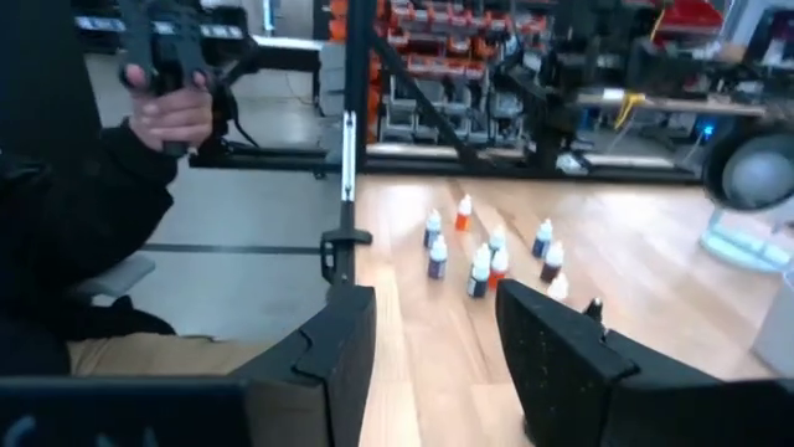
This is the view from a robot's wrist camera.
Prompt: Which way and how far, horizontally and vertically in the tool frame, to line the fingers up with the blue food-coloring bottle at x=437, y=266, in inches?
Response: 1.2 inches right and 5.7 inches down.

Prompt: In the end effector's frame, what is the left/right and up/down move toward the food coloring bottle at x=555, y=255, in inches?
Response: 6.5 inches right and 5.3 inches down.

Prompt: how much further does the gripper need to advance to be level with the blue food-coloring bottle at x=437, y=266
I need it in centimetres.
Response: Around 30.8 centimetres.

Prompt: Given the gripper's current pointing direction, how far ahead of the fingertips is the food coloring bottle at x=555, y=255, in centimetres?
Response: Around 31.8 centimetres.

